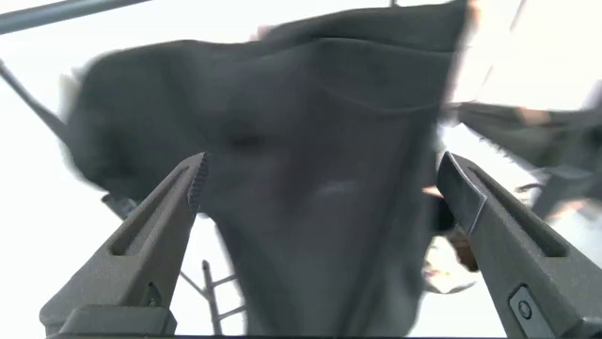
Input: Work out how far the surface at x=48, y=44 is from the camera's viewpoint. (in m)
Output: Approx. 0.816 meters
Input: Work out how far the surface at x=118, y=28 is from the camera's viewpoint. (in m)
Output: Approx. 0.832 meters
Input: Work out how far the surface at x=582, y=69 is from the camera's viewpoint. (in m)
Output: Approx. 1.209 meters
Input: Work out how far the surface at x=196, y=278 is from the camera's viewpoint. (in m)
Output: Approx. 1.299 meters
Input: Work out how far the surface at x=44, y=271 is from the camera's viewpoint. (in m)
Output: Approx. 1.306 meters
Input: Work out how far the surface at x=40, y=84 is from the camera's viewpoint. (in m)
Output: Approx. 0.856 meters
